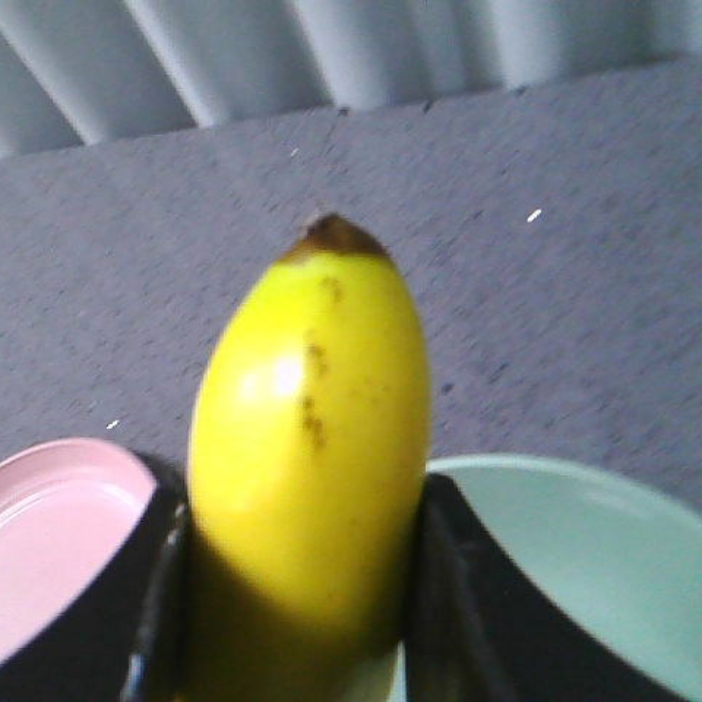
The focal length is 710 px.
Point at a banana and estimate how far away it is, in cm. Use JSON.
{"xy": [312, 430], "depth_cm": 8.8}
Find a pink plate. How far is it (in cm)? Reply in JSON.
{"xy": [2, 559], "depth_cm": 42.4}
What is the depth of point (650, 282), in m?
0.360
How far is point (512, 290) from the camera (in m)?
0.393
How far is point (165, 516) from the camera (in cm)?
9.6
